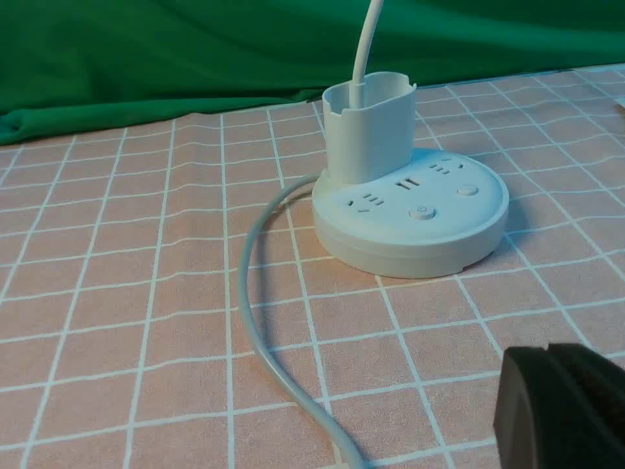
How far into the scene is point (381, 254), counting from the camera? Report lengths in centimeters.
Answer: about 36.8 centimeters
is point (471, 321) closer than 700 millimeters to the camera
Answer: yes
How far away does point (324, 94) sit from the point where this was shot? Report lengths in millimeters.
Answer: about 405 millimeters
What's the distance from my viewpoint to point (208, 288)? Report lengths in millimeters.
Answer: about 375 millimeters
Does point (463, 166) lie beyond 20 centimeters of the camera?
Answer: yes
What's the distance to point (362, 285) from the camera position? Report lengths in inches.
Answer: about 14.4 inches
